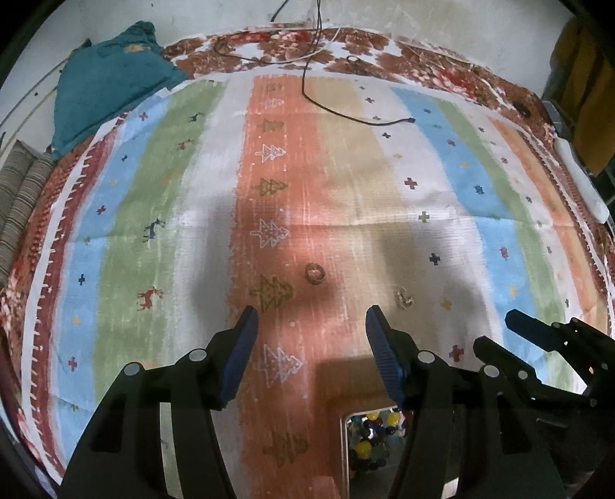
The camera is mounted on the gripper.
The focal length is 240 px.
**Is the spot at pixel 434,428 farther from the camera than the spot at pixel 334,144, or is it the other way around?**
spot at pixel 334,144

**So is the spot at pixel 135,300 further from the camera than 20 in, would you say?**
No.

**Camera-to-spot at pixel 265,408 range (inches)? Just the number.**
6.7

